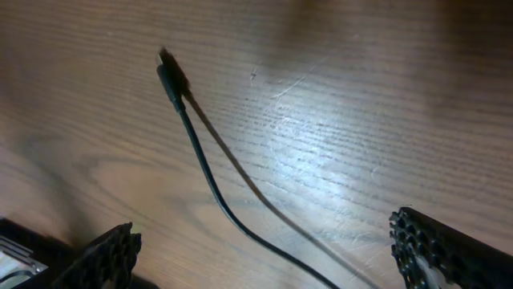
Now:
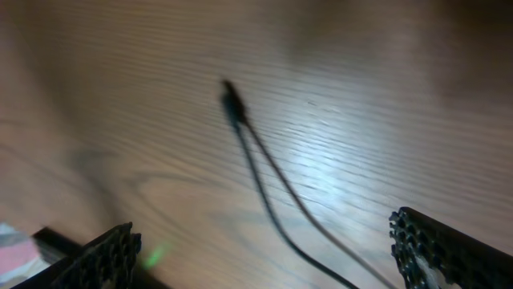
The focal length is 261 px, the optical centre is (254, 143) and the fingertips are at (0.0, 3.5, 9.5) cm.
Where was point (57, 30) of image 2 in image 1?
out of view
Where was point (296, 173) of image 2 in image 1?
[246, 152]
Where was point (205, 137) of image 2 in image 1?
[151, 116]
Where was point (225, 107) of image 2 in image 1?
[163, 81]
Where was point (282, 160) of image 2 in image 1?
[229, 138]
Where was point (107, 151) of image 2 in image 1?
[52, 134]
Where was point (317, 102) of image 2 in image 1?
[260, 73]
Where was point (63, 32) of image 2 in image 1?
out of view
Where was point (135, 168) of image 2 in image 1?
[85, 152]
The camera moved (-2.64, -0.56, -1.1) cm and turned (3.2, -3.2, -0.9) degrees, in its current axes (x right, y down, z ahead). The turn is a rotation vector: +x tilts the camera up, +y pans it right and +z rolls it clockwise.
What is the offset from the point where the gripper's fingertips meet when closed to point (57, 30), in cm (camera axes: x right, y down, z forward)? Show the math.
Match in image 1: out of view, so can't triangulate
Depth by eye ≈ 22.7 cm
Right of the camera ≈ -17.4 cm
Down from the camera ≈ -10.0 cm
Offset = (right, down, depth) - fingertips = (-17.4, -10.0, 22.7) - (0.0, 3.5, 9.5) = (-17.4, -13.5, 13.2) cm
Between the fingers? no
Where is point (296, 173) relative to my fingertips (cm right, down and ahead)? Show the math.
Match in image 1: (246, 152)
Lens distortion: small
Without the rotation = (246, 152) rotated by (-3.2, 3.2, 0.9) degrees = (260, 167)
Shift in x = 260 - 296 = -36 px
Pixels from centre = 260 - 254 = 6 px
Depth = (focal length · move right - pixels from centre · move ahead) / shift = (261 · (-2.64) - 6 · (-1.1)) / (-36) = (-689.04 - (-6.6)) / (-36) = -682.44 / (-36) = 19.0 cm
Right of the camera = (x - centre x) · depth / focal length = (296 - 254) · 19.0 / 261 = 3.1 cm
Down from the camera = (y - centre y) · depth / focal length = (173 - 143) · 19.0 / 261 = 2.2 cm
Offset = (right, down, depth) - fingertips = (3.1, 2.2, 19.0) - (0.0, 3.5, 9.5) = (3.1, -1.3, 9.5) cm
Between the fingers? no
